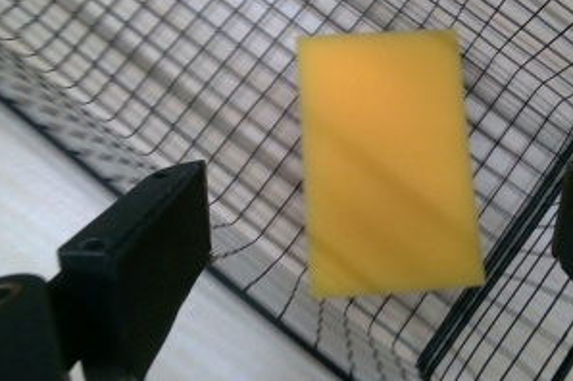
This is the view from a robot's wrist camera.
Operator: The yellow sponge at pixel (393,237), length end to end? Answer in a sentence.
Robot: It measures roughly 102 millimetres.
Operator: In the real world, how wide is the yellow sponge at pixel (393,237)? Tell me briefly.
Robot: Around 65 millimetres across.
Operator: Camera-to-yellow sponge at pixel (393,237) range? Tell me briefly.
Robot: 161 millimetres from the camera.
